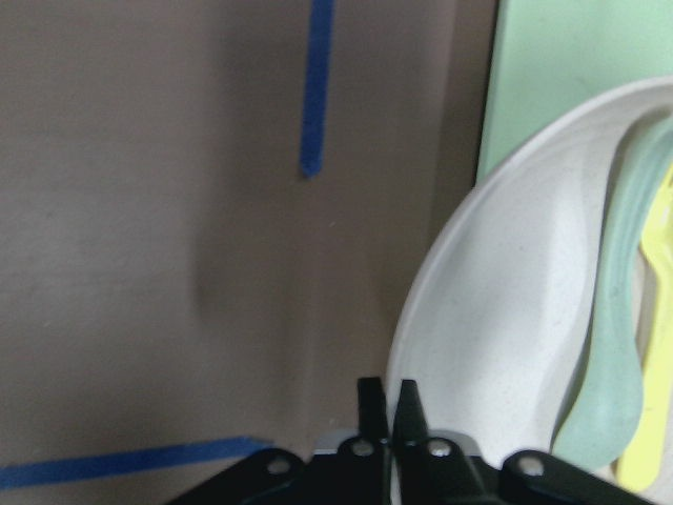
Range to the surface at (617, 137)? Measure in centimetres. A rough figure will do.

Estimated at 18 centimetres.

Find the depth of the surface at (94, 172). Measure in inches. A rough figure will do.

7 inches or so.

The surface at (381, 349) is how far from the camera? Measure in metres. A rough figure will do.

The surface at (381, 349) sits about 0.23 metres away.

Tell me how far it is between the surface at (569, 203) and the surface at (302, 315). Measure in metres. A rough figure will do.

The distance is about 0.12 metres.

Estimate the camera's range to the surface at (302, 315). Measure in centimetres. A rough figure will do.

It's roughly 21 centimetres from the lens.

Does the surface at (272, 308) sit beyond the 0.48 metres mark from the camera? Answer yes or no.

No

